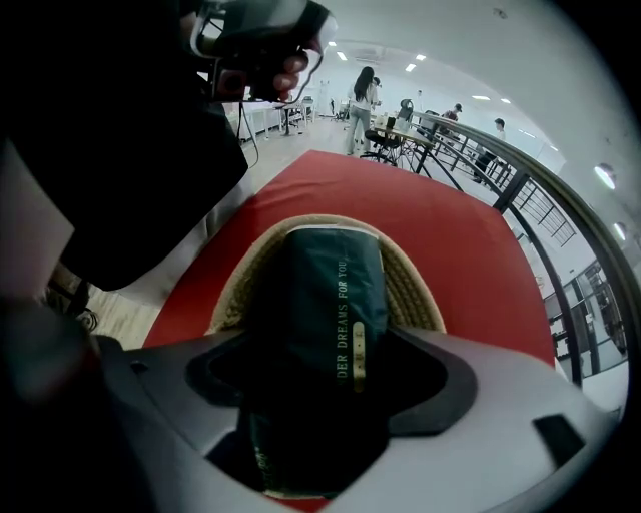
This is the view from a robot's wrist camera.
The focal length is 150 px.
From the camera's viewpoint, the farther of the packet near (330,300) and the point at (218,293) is the point at (218,293).
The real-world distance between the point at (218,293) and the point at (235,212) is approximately 0.172 metres.
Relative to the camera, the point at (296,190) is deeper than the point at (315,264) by 0.216 metres.
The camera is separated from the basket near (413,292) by 0.112 metres.
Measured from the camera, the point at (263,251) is 0.121 metres away.
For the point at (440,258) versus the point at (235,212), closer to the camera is the point at (440,258).
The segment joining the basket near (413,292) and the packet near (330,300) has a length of 0.072 metres.
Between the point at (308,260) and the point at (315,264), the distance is 0.006 metres.
